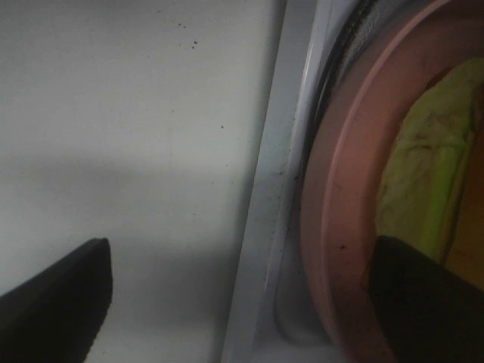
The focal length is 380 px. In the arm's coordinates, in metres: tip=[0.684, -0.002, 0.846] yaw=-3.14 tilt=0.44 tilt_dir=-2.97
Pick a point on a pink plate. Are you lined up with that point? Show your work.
Pink plate: pixel (340, 228)
Spot straight below the gripper: (162, 177)
Offset right in the picture: about 0.073 m
Offset up in the picture: about -0.017 m
Picture right, in the arm's axes = (cos(yaw), sin(yaw)) = (cos(-3.14), sin(-3.14)) = (-1.000, -0.002)
Picture up, in the arm's axes = (-sin(yaw), cos(yaw)) = (0.002, -1.000)
Move = offset right * picture right + offset up * picture up = 0.073 * (-1.000, -0.002) + (-0.017) * (0.002, -1.000) = (-0.073, 0.017) m
Goal = tip + move = (0.684, -0.002) + (-0.073, 0.017) = (0.611, 0.015) m
Distance to move = sqrt((-0.073)^2 + 0.017^2) = 0.075 m
Lined up (within 0.02 m)? 0.075 >= 0.02, so no
